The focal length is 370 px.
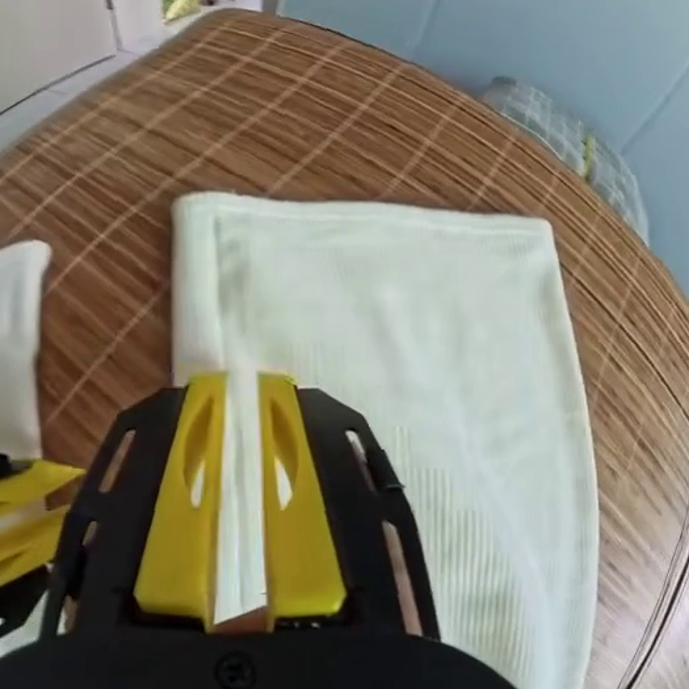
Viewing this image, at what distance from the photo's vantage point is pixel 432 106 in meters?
0.27

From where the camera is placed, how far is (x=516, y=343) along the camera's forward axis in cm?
21.2

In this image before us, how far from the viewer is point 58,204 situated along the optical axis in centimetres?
17.6

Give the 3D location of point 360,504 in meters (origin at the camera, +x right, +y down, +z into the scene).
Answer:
(0.005, 0.034, 0.075)

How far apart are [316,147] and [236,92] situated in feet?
0.28

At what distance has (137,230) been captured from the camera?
0.18 meters

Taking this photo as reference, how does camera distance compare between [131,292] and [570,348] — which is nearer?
[131,292]

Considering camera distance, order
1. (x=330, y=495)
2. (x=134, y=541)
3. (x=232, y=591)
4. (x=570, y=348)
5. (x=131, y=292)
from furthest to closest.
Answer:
(x=570, y=348) → (x=131, y=292) → (x=232, y=591) → (x=330, y=495) → (x=134, y=541)

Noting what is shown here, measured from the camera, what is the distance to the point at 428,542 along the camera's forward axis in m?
0.16

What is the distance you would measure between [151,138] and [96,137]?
44 millimetres

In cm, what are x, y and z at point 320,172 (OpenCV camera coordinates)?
(-1.1, -11.2, 23.0)

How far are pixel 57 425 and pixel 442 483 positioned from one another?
189mm

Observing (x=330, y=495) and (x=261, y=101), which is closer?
(x=330, y=495)

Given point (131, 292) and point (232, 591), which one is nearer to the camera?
point (232, 591)

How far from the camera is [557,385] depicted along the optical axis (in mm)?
211

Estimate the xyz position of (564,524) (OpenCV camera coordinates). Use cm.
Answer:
(13.4, 9.5, 18.2)

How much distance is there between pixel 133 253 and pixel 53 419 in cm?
9.9

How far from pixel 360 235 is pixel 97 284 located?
148 mm

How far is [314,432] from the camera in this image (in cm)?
9.2

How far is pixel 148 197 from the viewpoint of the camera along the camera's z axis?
193 mm

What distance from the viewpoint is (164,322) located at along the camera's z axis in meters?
0.17

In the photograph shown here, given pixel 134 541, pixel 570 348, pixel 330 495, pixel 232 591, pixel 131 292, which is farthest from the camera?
pixel 570 348

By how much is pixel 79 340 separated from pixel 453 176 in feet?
0.85
